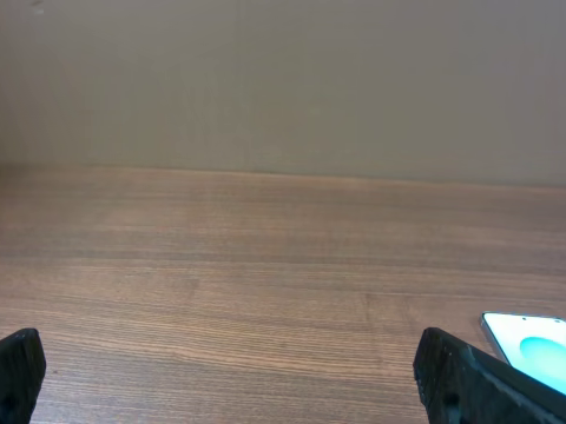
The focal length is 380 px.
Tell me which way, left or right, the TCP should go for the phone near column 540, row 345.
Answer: right
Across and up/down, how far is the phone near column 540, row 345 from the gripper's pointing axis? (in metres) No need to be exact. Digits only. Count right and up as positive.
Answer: (0.25, -0.16)
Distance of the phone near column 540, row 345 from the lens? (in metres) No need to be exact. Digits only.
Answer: 0.31
